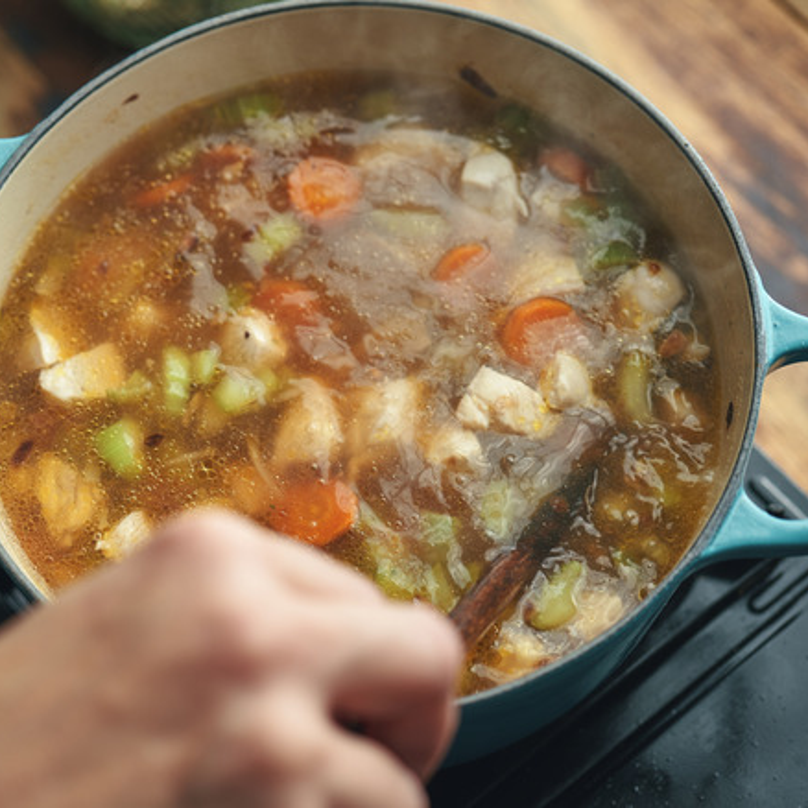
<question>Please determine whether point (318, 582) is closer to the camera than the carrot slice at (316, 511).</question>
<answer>yes</answer>
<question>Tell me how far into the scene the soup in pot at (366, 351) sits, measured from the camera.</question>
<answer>It's about 594 mm away.</answer>
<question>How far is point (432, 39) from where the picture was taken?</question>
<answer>Maybe 603 mm.</answer>
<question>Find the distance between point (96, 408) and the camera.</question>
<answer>About 596 mm.</answer>
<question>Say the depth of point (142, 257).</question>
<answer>Estimated at 619 mm.</answer>
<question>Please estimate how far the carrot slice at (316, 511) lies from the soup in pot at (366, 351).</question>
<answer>About 59 mm, straight-line.</answer>
